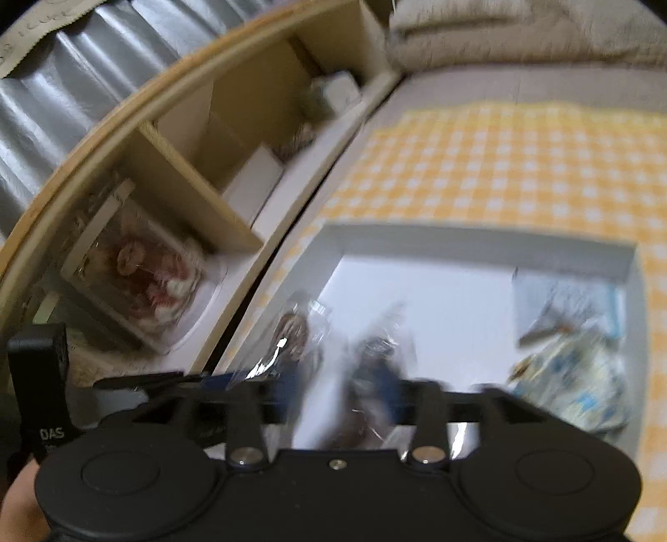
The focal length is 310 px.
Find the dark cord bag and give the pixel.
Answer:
[375,355]

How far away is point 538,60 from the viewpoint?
44.3cm

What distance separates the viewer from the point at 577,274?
0.687 ft

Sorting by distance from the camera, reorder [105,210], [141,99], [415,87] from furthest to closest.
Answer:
[415,87] > [105,210] > [141,99]

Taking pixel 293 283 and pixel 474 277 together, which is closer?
pixel 474 277

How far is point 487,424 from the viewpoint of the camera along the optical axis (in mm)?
65

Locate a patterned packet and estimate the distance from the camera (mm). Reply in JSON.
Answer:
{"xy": [575, 371], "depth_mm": 139}

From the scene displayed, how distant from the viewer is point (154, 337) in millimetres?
404

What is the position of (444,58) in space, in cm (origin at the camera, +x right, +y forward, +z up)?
(25.4, 57.9, 57.4)

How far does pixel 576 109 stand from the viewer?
31.8cm

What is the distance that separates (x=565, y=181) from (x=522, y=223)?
0.096 metres

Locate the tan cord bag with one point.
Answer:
(292, 334)

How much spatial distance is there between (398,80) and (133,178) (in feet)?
2.229

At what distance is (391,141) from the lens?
0.486 meters

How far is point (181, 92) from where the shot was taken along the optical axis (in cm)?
32.4

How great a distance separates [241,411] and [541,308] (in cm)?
21.4

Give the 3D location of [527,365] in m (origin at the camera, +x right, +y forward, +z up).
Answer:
(0.112, 0.159, -0.045)

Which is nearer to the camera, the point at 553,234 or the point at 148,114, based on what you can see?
the point at 553,234

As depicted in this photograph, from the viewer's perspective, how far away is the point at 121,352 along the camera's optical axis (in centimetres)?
41.3

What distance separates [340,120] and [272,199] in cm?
26.3
